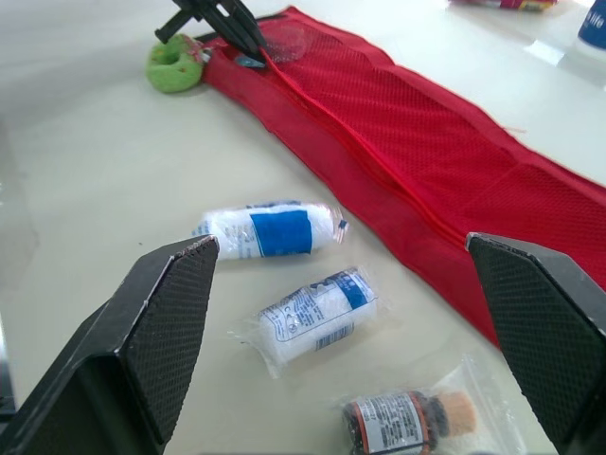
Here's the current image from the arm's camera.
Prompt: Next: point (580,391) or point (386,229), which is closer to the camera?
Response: point (580,391)

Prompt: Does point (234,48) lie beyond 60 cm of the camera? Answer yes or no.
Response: No

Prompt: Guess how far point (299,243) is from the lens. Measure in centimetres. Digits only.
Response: 23.8

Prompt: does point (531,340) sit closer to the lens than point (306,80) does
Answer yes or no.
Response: Yes

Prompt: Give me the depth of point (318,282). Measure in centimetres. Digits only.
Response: 23.5

